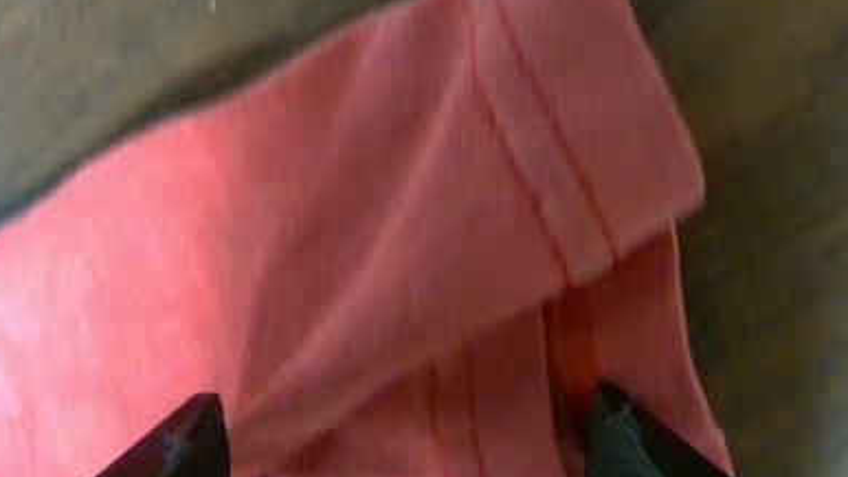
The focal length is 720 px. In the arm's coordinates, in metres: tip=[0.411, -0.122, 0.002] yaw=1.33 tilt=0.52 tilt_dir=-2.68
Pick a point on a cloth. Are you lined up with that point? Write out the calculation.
Cloth: at (372, 245)
Spot straight below the gripper: (418, 431)
Error right in the picture: about -0.008 m
Error up in the picture: about 0.027 m
Picture right, in the arm's axes = (cos(yaw), sin(yaw)) = (cos(1.33), sin(1.33)) = (0.238, 0.971)
Picture up, in the arm's axes = (-sin(yaw), cos(yaw)) = (-0.971, 0.238)
Move = error right * picture right + error up * picture up = -0.008 * (0.238, 0.971) + 0.027 * (-0.971, 0.238) = (-0.028, -0.001) m
Target = tip + move = (0.411, -0.122) + (-0.028, -0.001) = (0.383, -0.123) m
Distance to move = sqrt((-0.028)^2 + (-0.001)^2) = 0.028 m
Lined up (within 0.02 m)? 0.028 >= 0.02, so no
